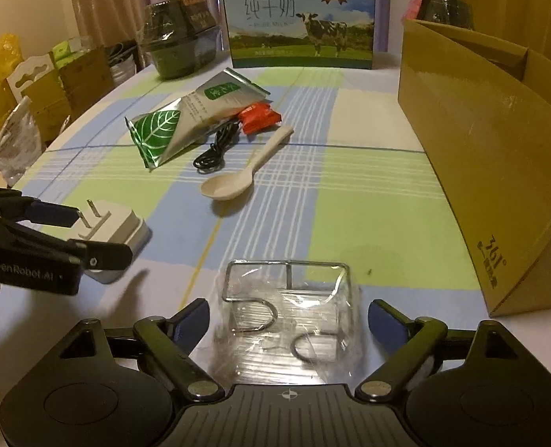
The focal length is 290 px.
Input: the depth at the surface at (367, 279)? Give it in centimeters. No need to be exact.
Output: 19 centimeters from the camera.
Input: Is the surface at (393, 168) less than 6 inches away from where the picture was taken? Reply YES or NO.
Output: NO
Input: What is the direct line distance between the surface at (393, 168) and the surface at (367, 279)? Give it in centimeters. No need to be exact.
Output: Estimated: 14 centimeters.
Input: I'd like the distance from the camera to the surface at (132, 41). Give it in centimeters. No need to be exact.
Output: It's 129 centimeters away.
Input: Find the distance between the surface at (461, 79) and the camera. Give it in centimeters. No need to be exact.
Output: It's roughly 18 centimeters from the lens.
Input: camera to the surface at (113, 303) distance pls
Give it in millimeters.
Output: 188 millimeters from the camera.
